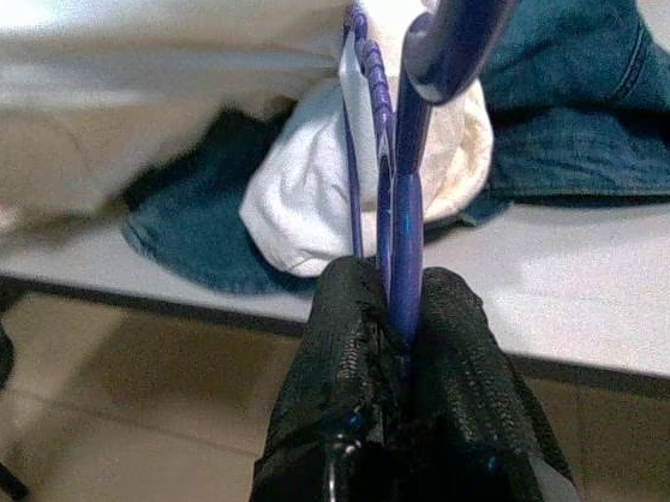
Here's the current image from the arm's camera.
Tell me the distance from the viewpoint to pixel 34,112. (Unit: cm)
25.4

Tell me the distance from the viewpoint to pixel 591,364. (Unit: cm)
19.5

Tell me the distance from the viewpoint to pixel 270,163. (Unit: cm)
24.5

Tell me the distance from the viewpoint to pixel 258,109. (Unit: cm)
28.3

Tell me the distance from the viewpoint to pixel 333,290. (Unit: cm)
7.4

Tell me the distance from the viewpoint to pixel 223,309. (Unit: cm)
25.4

